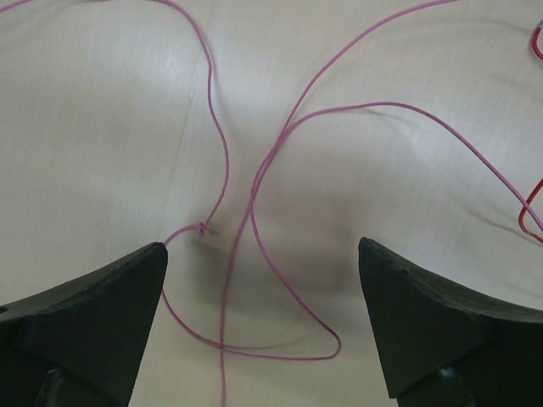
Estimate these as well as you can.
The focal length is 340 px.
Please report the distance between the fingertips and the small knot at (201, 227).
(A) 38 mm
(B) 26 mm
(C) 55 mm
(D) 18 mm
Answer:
A
